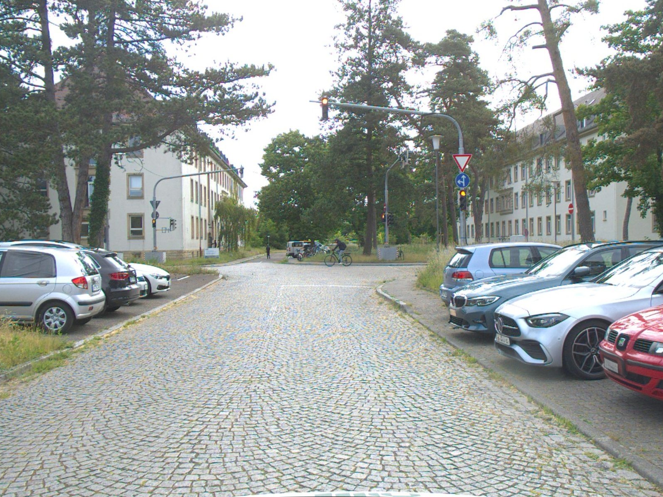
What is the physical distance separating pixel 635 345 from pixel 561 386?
145cm

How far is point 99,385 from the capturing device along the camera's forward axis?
7.65 metres

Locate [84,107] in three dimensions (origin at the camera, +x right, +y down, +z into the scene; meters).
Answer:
(-10.85, -5.91, 29.37)

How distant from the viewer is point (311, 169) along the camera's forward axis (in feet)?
223

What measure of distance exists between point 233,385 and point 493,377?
3.11m

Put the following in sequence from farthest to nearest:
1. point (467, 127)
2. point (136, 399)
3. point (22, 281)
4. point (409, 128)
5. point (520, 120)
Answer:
1. point (409, 128)
2. point (467, 127)
3. point (520, 120)
4. point (22, 281)
5. point (136, 399)

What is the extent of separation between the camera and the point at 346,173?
182 feet

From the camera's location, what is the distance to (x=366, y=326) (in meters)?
12.4

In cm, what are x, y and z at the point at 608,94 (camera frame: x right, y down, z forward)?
(590, -313, 1422)

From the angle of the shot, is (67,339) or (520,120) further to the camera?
(520,120)

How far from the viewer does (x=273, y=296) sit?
1951cm

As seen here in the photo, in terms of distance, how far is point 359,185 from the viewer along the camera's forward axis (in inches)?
2133

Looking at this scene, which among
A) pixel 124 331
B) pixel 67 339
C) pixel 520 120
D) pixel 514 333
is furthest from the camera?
pixel 520 120

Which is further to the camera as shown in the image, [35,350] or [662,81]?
[662,81]

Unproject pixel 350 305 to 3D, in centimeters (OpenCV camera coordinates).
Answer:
(49, 137, 1685)

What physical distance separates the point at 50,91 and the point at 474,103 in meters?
32.5

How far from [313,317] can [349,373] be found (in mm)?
6291

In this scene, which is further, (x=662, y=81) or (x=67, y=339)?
(x=662, y=81)

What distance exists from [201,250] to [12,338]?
200 ft

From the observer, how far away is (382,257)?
163 ft

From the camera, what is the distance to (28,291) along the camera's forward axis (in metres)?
11.8

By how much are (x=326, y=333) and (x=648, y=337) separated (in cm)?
624

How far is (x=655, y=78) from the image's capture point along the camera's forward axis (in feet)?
45.6
